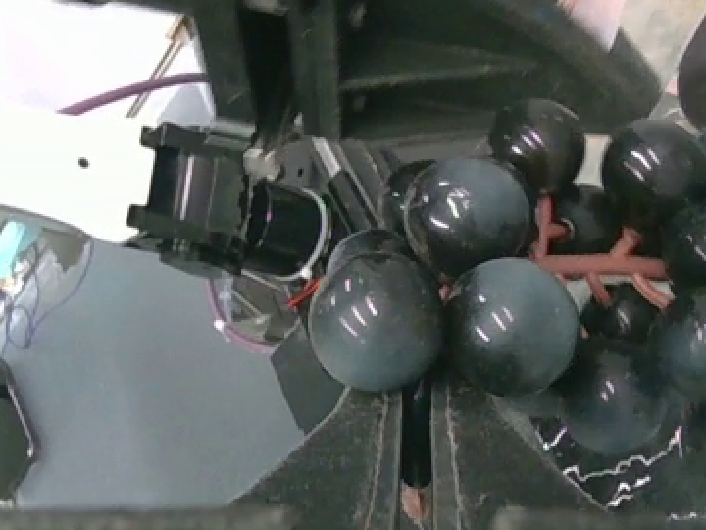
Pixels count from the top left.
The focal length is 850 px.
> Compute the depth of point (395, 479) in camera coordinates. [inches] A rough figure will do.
3 inches
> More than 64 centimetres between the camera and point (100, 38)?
Yes
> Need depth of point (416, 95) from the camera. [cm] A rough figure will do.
21 centimetres
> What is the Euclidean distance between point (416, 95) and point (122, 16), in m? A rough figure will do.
0.66 metres
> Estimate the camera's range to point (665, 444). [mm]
387 millimetres
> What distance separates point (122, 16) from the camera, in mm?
802 millimetres
